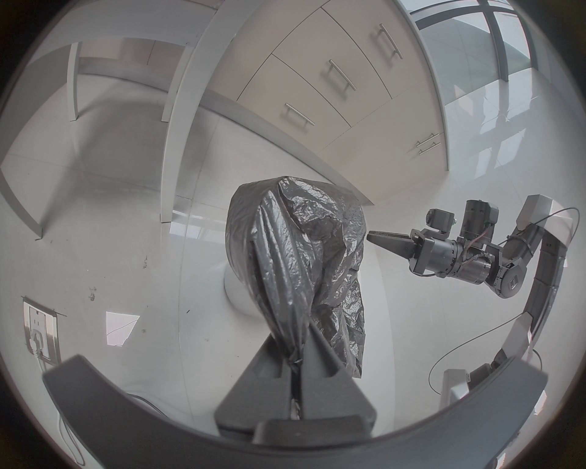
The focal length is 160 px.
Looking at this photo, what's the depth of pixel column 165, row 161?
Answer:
about 17.0 centimeters
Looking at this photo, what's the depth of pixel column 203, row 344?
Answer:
about 27.4 centimeters
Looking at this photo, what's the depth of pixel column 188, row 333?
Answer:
about 26.5 centimeters
